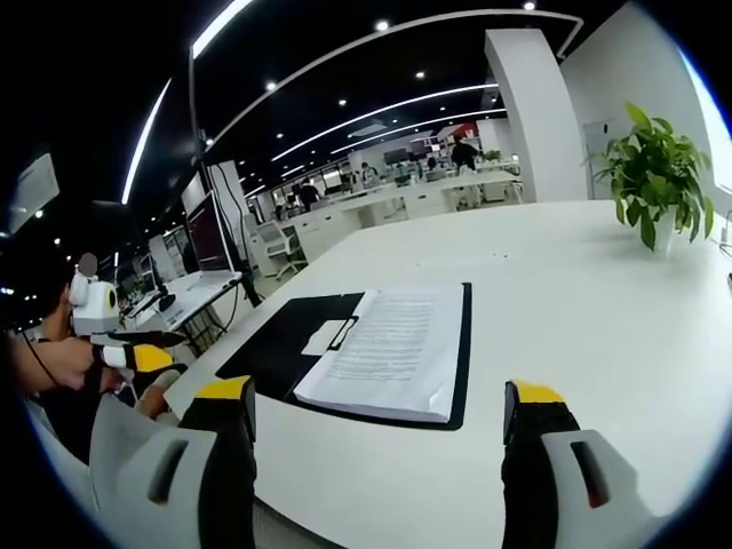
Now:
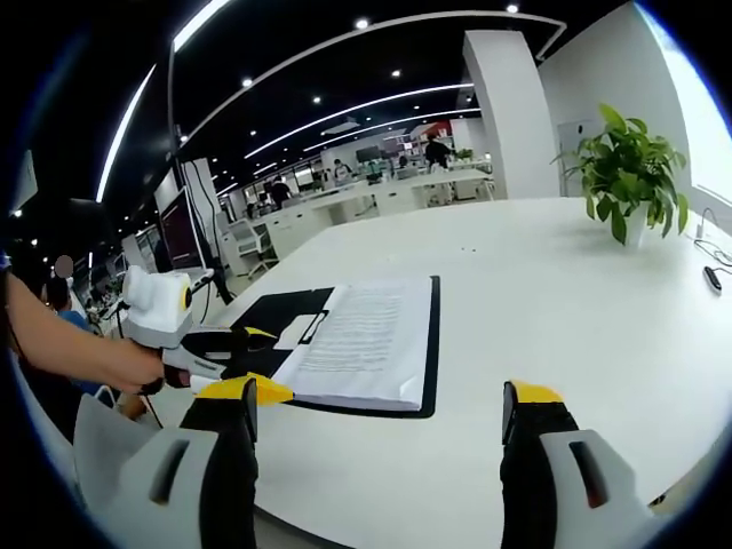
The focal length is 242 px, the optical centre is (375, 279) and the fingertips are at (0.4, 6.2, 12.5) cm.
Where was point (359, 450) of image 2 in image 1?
[384, 460]
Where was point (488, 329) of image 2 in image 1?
[519, 339]
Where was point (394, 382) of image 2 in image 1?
[422, 393]
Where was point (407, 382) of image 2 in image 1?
[437, 393]
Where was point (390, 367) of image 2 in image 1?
[419, 377]
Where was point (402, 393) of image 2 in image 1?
[431, 404]
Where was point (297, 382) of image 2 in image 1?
[326, 389]
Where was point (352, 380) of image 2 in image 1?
[381, 389]
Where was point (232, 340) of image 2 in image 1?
[259, 344]
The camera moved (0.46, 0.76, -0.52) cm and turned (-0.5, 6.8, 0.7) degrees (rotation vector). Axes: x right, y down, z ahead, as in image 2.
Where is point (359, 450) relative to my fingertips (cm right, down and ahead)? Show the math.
Same point in image 1: (384, 460)
Lens distortion: too large to triangulate
Estimated depth ≈ 20.7 cm
Right of the camera ≈ -1.7 cm
Down from the camera ≈ 17.8 cm
From the fingertips = (right, down, depth) - fingertips = (-1.7, 17.8, 20.7) - (0.4, 6.2, 12.5) = (-2.1, 11.6, 8.2) cm
Between the fingers? no
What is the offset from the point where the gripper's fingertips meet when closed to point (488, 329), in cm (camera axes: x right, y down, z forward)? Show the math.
Same point in image 1: (519, 339)
Lens distortion: too large to triangulate
Estimated depth ≈ 31.7 cm
Right of the camera ≈ 16.4 cm
Down from the camera ≈ 7.3 cm
From the fingertips = (right, down, depth) - fingertips = (16.4, 7.3, 31.7) - (0.4, 6.2, 12.5) = (16.0, 1.1, 19.2) cm
Between the fingers? no
